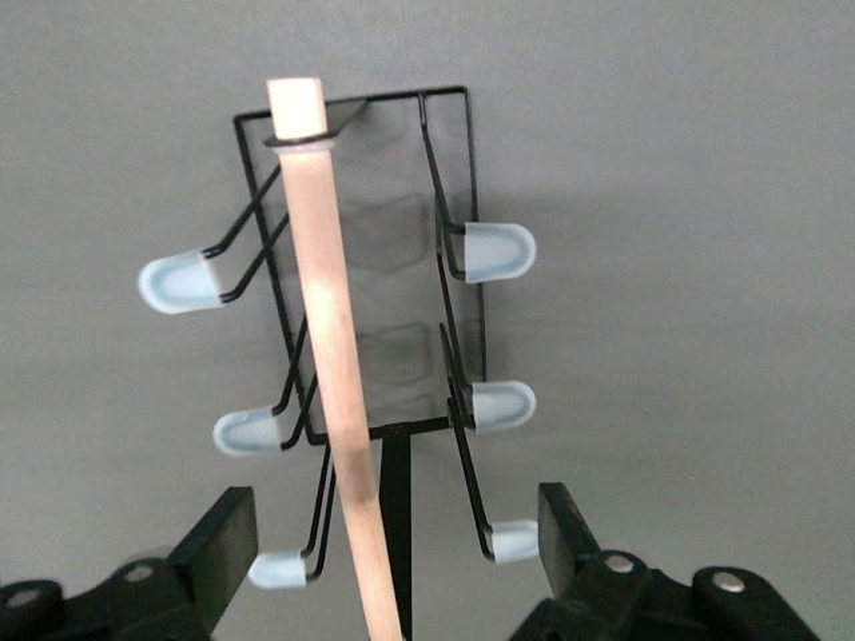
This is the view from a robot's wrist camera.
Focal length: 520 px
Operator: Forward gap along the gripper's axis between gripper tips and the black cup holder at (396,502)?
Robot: 14 centimeters.
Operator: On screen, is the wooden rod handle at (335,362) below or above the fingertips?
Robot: Above.
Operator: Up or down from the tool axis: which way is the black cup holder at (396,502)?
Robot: Down.
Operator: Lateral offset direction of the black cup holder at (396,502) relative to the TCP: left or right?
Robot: Left.
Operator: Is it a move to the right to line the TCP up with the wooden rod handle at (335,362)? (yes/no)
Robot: No.
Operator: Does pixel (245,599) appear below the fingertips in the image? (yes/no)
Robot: Yes.
